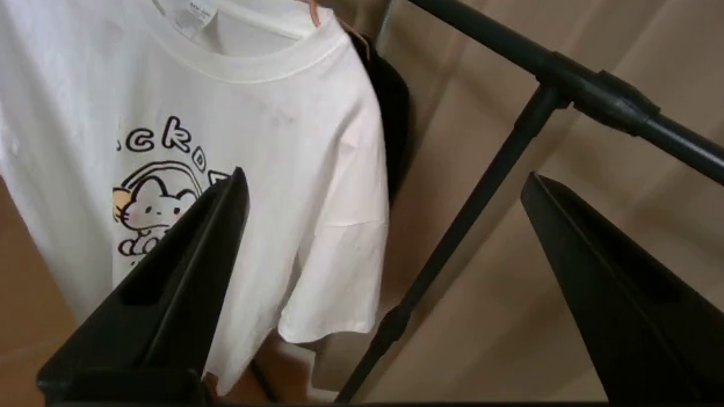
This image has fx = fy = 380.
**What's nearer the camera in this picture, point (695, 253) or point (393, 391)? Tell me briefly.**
Should be point (695, 253).

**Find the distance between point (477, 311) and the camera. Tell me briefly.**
About 69.8 cm.

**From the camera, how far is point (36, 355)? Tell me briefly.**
Approximately 94.9 cm.

